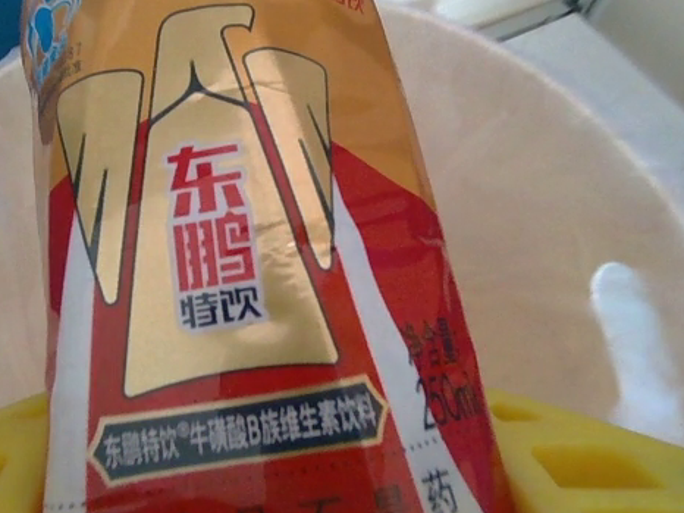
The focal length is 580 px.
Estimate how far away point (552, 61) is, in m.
0.64
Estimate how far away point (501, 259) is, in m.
0.27
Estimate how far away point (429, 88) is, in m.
0.24
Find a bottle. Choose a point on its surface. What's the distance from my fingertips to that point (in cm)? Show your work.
Where the fingertips would meet: pixel (283, 414), depth ~ 9.4 cm
Bottle: pixel (264, 382), depth ~ 5.3 cm
Ahead = object depth - fingertip depth = 5.3 - 9.4 = -4.1 cm
Right of the fingertips ~ -0.2 cm
Down from the fingertips ~ -1.8 cm
Total distance = sqrt(ahead**2 + right**2 + down**2) = sqrt((-4.1)**2 + (-0.2)**2 + (-1.8)**2) = 4.5 cm
